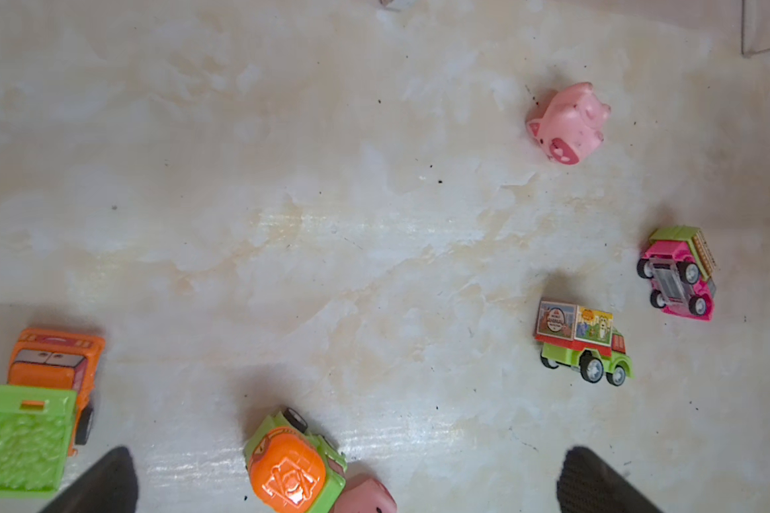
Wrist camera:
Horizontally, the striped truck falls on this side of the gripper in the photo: right
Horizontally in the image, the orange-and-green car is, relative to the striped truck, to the left.
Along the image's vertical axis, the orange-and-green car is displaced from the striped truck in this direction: down.
